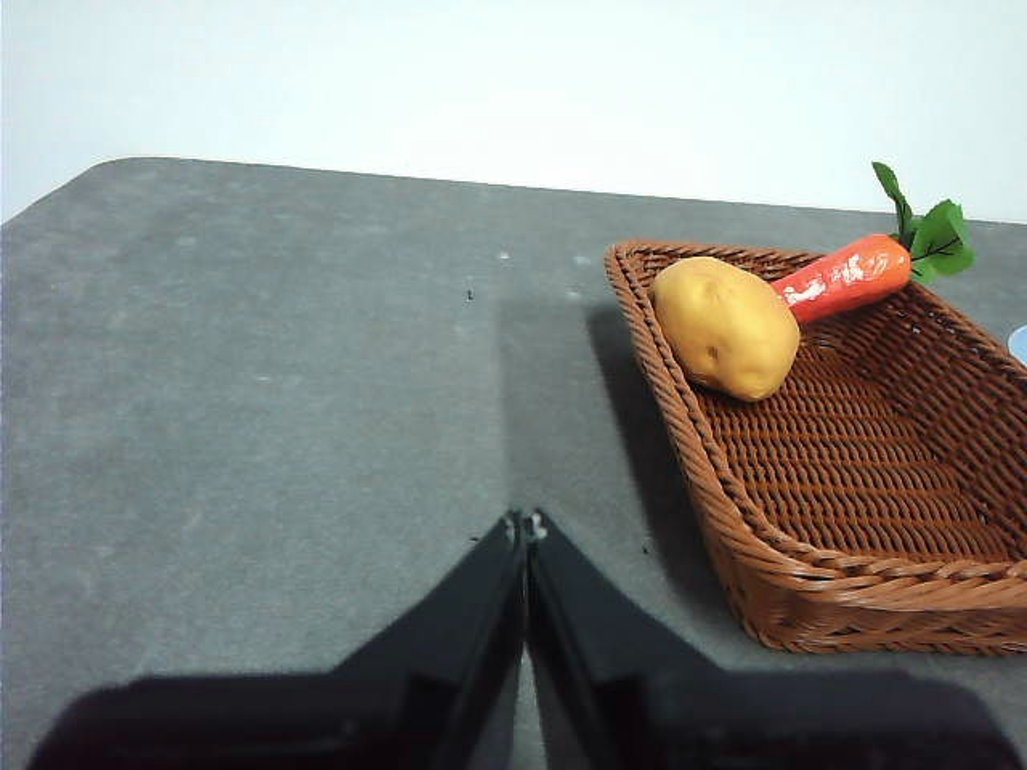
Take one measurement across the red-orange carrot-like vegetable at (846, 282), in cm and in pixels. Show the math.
Physical size ≈ 3.5 cm
Edges: (832, 253), (857, 305)
Size in pixels = √((857 - 832)² + (305 - 253)²) = 58 px
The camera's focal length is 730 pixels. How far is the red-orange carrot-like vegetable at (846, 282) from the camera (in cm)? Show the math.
Distance from the camera = focal length × physical size / size in pixels = 730 × 3.5 / 58 = 44.1 cm
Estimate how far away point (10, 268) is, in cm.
46.7
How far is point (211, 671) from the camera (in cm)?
24.3
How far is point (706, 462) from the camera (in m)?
0.26
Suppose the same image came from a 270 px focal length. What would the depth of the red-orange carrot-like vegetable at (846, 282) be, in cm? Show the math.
Distance from the camera = focal length × physical size / size in pixels = 270 × 3.5 / 58 = 16.3 cm
